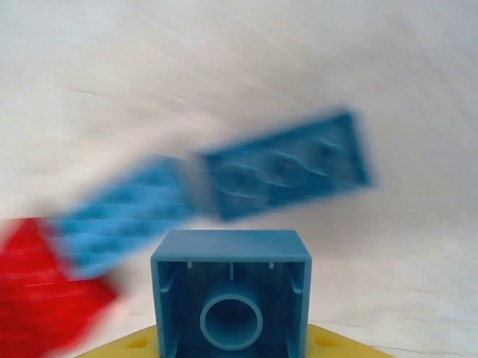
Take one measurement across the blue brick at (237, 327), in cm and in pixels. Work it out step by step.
Actual span ~ 2.9 cm
Opposite edges: (158, 327), (306, 327)
Apparent span = 306 - 158 = 148 px
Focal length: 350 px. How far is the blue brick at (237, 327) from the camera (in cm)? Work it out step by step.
Distance from the camera = focal length * actual span / apparent span = 350 * 2.9 / 148 = 6.9 cm
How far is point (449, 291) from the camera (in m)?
0.146
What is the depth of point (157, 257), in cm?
6.7
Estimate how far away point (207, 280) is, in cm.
7.8
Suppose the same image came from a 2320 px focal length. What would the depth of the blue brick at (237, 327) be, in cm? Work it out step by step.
Distance from the camera = focal length * actual span / apparent span = 2320 * 2.9 / 148 = 45.5 cm
